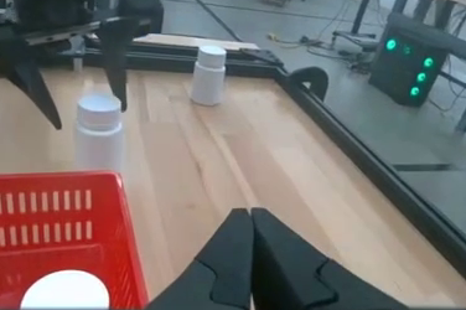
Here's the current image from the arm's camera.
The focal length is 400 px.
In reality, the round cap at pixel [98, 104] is 35 millimeters wide.
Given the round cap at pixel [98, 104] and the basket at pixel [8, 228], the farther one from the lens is the round cap.
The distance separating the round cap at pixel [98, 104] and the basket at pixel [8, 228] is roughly 123 millimeters.
